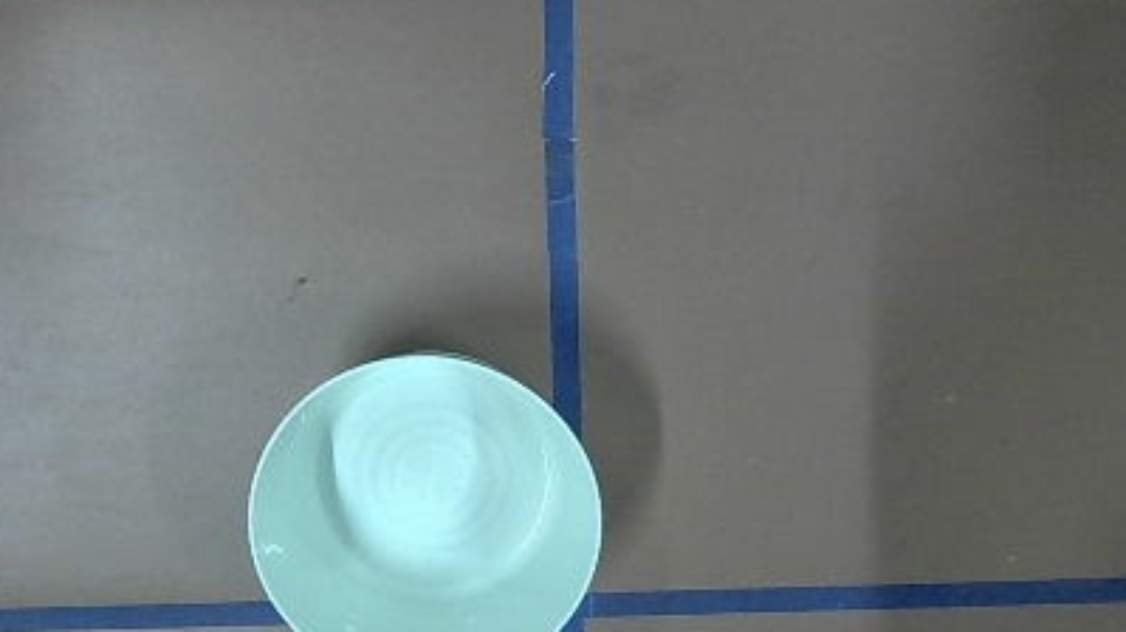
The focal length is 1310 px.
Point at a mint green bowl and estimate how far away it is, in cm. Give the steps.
Position in the image: (424, 492)
Edge pixels: (249, 519), (599, 519)
Apparent span = 599 - 249 = 350 px
True span ≈ 11.8 cm
Distance = focal length * true span / apparent span = 1310 * 11.8 / 350 = 44.2 cm
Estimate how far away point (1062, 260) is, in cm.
45.8
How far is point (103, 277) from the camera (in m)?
0.47
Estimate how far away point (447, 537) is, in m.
0.49
